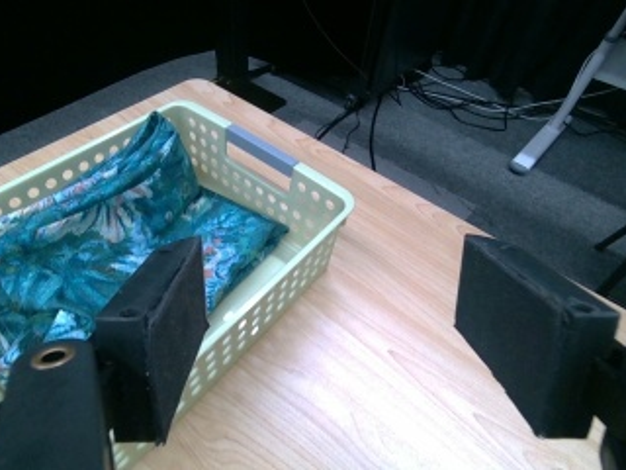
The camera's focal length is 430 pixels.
- Kindly provide the distance between point 327,341 and point 71,349. Use cm. Roughly is fine. Leave out the unit.
= 30
- i need the depth for point 327,341
Use cm. Roughly is fine. Leave out the unit.
= 35
- How much larger is the depth of point 188,71 than that of point 495,328? Use cm. Roughly is fine. Leave out the unit.
= 171
- Looking from the camera, how much further away is point 394,316 than point 71,349? Use cm. Roughly is fine. Leave out the unit.
= 31
- what depth is point 609,337 at
Use cm. Roughly is fine. Leave out the unit.
= 7
- For this image, determine the depth of point 552,388. Use cm. Roughly is fine. Leave out the unit.
= 7
- Checking: how far is point 609,337 from point 188,71? Use cm. Roughly is fine. Leave out the unit.
= 196
